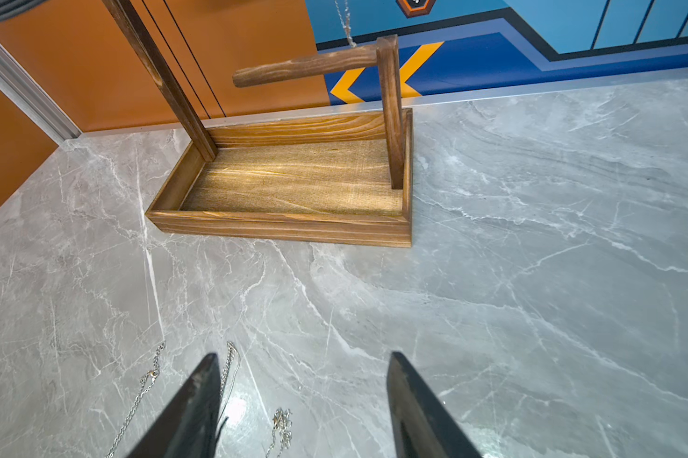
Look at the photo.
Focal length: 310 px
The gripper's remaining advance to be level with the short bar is 21.8 centimetres.
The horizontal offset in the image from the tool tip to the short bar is 0.3 centimetres left.
